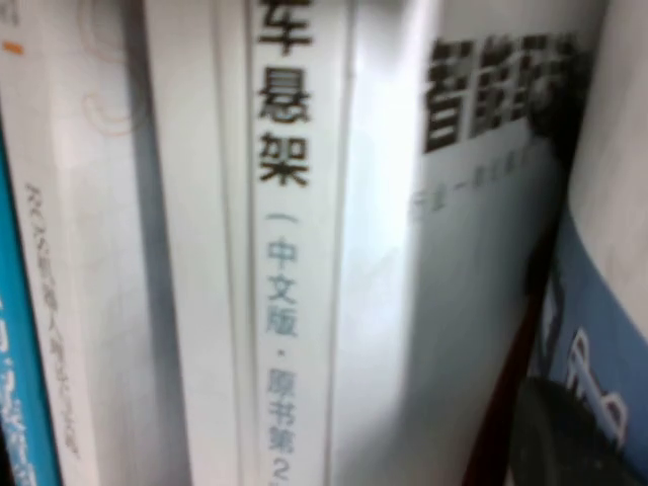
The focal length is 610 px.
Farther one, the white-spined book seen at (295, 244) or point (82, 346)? Point (82, 346)
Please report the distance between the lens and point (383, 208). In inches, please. Approximately 3.8 in
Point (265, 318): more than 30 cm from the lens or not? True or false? False
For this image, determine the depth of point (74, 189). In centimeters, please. Approximately 10.5 cm
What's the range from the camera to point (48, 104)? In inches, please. Approximately 3.8 in
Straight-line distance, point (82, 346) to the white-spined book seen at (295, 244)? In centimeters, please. Approximately 5.4 cm
